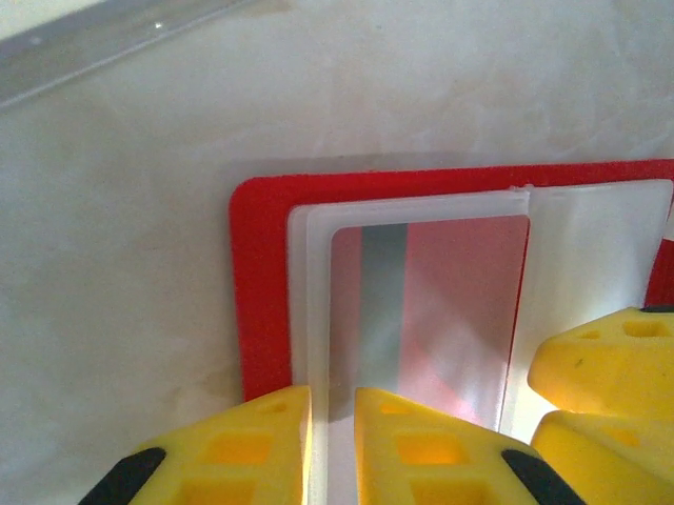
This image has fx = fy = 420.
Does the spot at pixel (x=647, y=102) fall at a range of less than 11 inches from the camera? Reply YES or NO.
YES
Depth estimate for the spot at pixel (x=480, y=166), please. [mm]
around 107 millimeters
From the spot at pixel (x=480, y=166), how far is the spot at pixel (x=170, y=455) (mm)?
around 94 millimeters
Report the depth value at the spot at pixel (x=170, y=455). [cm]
around 6.2 centimeters
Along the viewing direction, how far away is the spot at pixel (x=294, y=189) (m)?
around 0.082 meters
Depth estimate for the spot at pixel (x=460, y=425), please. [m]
around 0.072 meters
